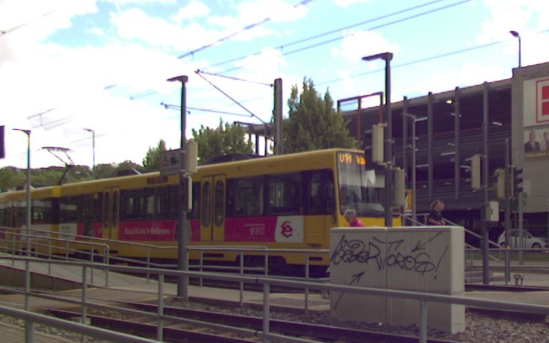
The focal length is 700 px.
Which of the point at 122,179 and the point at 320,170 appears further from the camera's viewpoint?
the point at 122,179

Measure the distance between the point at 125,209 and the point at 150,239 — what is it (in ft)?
8.09

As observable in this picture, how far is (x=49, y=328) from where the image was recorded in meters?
10.8

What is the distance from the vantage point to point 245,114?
1062 inches

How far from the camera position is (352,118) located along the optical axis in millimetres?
55341

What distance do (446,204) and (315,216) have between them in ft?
102

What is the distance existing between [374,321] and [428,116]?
45.7 m

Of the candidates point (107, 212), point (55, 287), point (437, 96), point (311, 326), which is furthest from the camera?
point (437, 96)

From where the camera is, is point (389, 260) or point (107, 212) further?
point (107, 212)

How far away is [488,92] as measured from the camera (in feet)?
150

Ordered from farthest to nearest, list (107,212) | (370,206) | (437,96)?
(437,96), (107,212), (370,206)

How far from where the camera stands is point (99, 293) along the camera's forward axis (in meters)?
15.5

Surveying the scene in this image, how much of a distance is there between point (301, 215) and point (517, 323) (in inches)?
402

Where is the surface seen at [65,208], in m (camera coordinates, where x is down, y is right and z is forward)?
(1.64, -9.02, 31.66)

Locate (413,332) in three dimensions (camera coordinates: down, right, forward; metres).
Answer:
(2.10, 1.88, 9.09)

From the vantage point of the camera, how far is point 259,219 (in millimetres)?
20237

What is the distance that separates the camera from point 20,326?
10.4m

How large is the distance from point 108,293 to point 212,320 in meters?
5.49

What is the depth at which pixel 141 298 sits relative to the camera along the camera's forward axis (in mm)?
14164

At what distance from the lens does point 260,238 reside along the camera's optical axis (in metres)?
20.2

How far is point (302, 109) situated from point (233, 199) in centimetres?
2428

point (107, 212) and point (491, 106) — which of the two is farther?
point (491, 106)

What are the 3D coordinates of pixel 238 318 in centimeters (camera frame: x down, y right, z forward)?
(238, -58, 1158)
